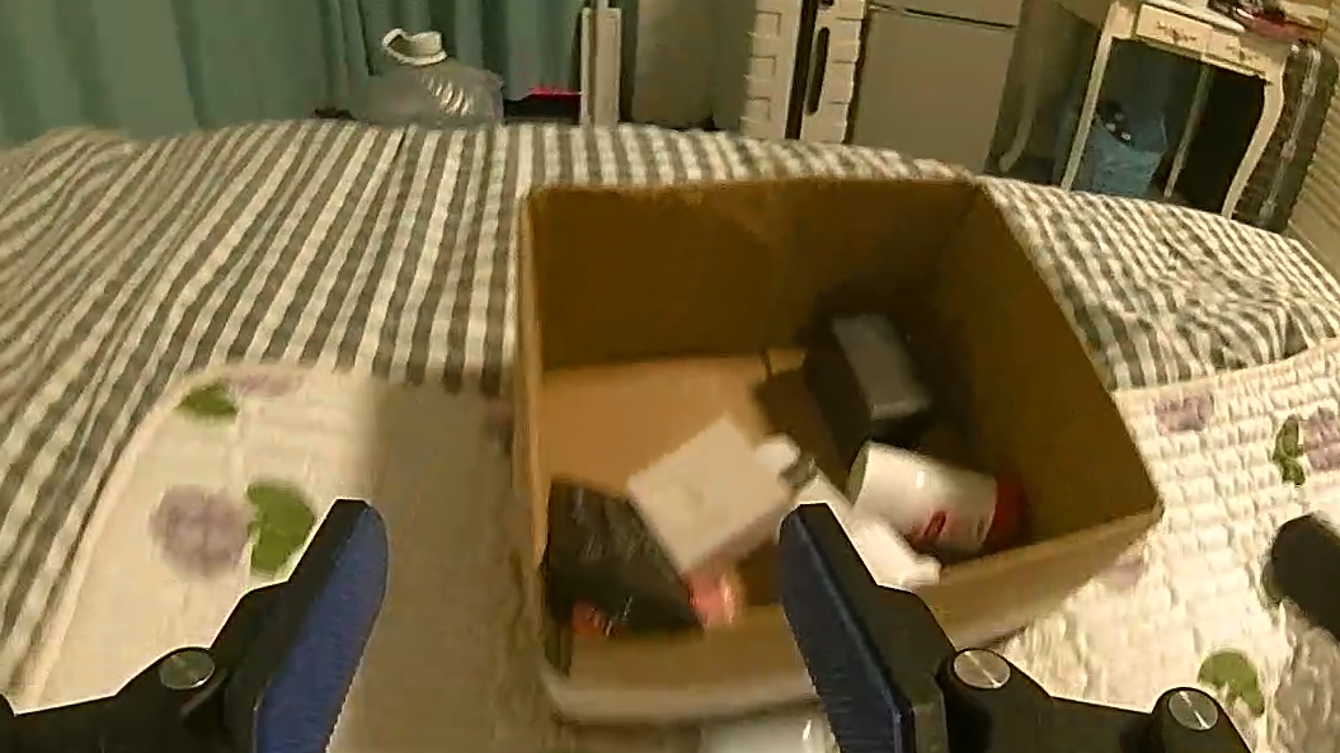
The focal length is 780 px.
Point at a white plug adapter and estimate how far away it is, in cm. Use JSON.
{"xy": [710, 497], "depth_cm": 28.8}
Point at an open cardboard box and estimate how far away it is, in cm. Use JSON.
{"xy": [1066, 389], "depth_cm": 27.1}
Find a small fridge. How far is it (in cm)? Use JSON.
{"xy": [939, 20], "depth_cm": 161.1}
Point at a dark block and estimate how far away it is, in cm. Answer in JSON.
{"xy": [869, 370], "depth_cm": 33.5}
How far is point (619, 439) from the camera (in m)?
0.35
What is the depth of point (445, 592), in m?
0.30
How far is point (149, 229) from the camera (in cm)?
44.6
